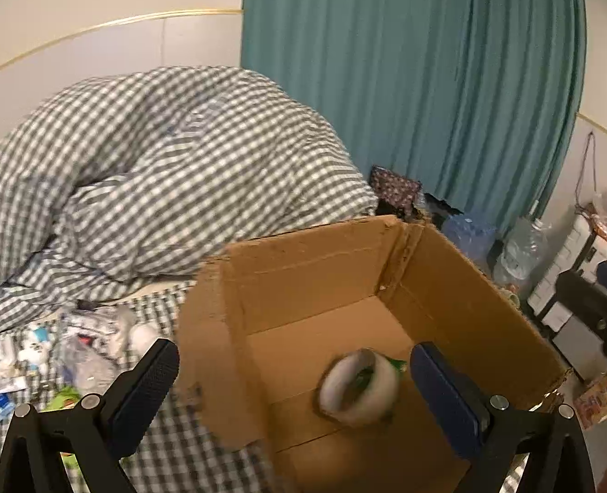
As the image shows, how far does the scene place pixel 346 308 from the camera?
40.1 cm

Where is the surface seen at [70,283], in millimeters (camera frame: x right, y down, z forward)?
(-390, 57, 350)

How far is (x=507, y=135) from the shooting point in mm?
1484

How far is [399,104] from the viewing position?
161.8 cm

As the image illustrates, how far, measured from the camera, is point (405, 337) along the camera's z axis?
36.2cm

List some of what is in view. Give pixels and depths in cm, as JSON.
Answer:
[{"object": "bed", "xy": [167, 465], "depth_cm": 20.7}, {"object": "cardboard box", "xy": [479, 310], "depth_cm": 25.9}, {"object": "blurred tape roll", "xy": [360, 388], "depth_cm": 27.1}]

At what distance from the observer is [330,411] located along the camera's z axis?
0.857ft

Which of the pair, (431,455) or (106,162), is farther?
(106,162)

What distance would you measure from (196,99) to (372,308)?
44.3 cm

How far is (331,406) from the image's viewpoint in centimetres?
26.3

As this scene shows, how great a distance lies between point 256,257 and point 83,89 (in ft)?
1.229

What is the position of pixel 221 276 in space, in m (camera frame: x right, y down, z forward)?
(-0.074, 0.027, 0.244)

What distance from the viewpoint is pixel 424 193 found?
2.193 metres

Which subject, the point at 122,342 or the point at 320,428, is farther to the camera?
the point at 122,342

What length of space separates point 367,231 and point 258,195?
18.9cm

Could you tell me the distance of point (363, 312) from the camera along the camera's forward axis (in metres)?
0.397

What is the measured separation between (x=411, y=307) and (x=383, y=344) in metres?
0.064

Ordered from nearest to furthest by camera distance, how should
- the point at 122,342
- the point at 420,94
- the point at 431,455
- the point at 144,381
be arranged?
1. the point at 144,381
2. the point at 431,455
3. the point at 122,342
4. the point at 420,94
